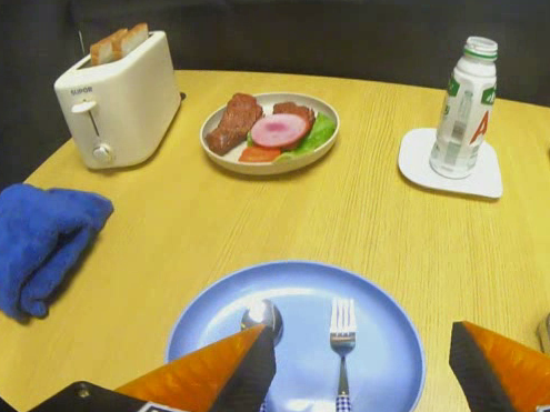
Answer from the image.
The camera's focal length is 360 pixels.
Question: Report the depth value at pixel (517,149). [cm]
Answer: Along the camera's viewing axis, pixel (517,149) is 46.5 cm out.

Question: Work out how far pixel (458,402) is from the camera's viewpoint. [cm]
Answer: From where the picture was taken, pixel (458,402) is about 21.8 cm away.

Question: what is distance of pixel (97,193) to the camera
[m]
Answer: Pixel (97,193) lies at roughly 0.429 m from the camera.

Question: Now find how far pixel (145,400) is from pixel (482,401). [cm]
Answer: Measured in 3D, the distance from pixel (482,401) to pixel (145,400) is 10.3 cm.

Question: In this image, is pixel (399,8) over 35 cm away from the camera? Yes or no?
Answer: yes

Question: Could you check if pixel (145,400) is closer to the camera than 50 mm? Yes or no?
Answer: no

